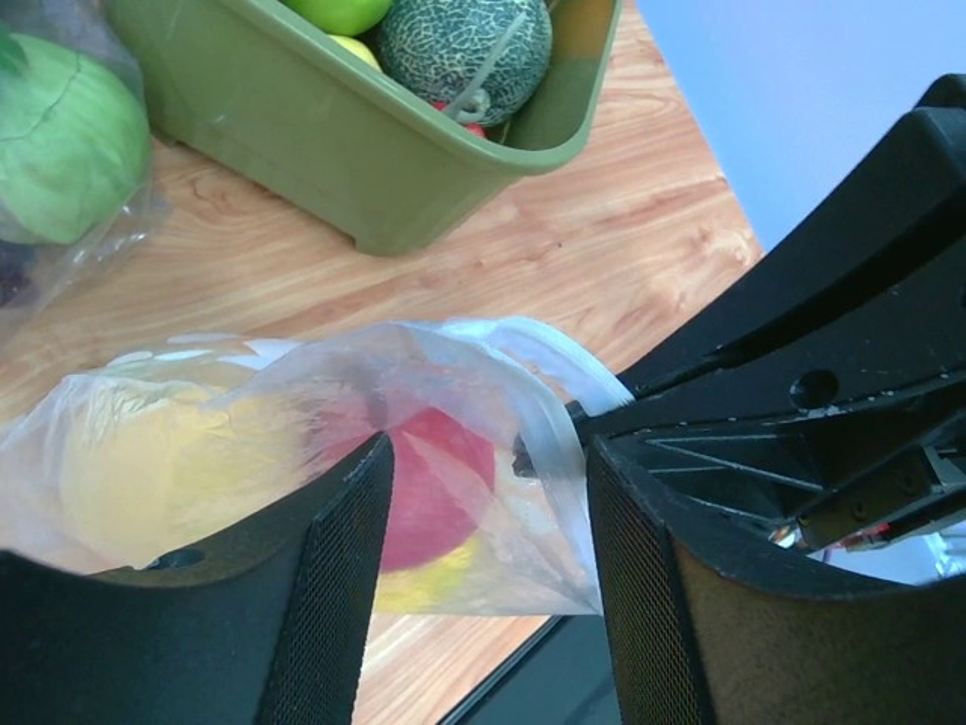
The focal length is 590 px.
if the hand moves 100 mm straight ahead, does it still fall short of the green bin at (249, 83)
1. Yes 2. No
1

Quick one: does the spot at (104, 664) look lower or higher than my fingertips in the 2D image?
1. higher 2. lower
2

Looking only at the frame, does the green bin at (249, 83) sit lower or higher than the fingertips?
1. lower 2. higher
2

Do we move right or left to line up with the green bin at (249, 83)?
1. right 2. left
2

